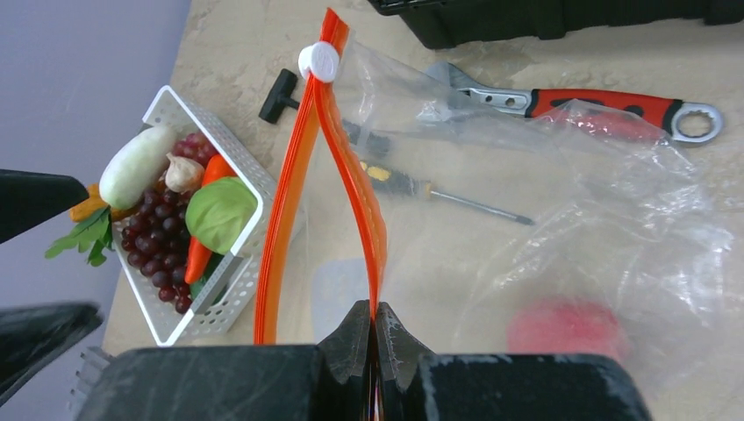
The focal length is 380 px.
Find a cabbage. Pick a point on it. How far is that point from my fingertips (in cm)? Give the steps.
Where the fingertips would meet: pixel (372, 309), depth ≈ 14.6 cm
Cabbage: pixel (219, 211), depth ≈ 39.4 cm
Forward = object depth - fingertip depth = 39.4 - 14.6 = 24.8 cm
Right of the fingertips ≈ -16.2 cm
Down from the fingertips ≈ -4.0 cm
Total distance = sqrt(forward^2 + right^2 + down^2) = sqrt(24.8^2 + (-16.2)^2 + (-4.0)^2) = 29.9 cm
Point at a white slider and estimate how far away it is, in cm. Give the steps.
Pixel: (318, 61)
Opposite edges: (315, 76), (322, 41)
Size in pixels = sqrt((322 - 315)^2 + (76 - 41)^2) = 36 px
True size ≈ 1.4 cm
Depth = focal length * true size / size in pixels = 380 * 1.4 / 36 = 14.8 cm
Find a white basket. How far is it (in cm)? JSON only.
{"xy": [255, 188], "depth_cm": 38.7}
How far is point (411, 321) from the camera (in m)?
0.359
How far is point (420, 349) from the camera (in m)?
0.089
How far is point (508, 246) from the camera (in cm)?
32.7
